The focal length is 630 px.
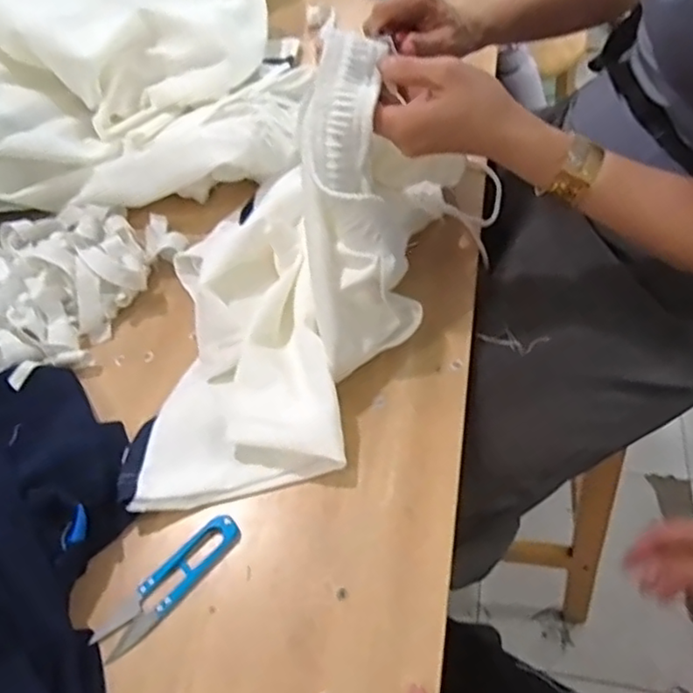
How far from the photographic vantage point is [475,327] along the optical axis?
1.868 feet

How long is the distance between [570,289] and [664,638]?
87.0cm

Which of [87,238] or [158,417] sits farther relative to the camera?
[87,238]

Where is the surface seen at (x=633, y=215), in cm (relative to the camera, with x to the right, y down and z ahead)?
(20.1, -9.2, 44.2)

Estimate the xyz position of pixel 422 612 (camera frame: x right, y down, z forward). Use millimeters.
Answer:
(51, 181, 428)

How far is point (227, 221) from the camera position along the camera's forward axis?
639 mm

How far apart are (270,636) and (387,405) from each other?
19.4 centimetres

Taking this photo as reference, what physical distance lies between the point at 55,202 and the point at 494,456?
52.0 centimetres

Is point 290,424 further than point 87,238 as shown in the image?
No

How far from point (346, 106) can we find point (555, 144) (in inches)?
5.87

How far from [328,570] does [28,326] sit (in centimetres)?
35.8

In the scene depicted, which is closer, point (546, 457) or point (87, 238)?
point (546, 457)

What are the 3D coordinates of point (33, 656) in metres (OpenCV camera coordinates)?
(-0.200, 0.198, 0.403)

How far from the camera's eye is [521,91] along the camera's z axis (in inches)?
39.60

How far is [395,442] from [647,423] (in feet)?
0.733

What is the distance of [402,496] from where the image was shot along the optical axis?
476mm

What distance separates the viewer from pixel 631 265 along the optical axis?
531 millimetres

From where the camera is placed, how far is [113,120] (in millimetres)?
684

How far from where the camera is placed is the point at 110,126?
2.235 ft

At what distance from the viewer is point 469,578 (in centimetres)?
64.1

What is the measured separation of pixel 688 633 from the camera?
1094mm

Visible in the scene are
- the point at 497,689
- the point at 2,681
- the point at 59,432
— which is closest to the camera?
the point at 2,681

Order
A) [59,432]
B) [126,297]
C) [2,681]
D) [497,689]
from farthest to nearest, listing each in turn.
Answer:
[126,297] → [59,432] → [497,689] → [2,681]
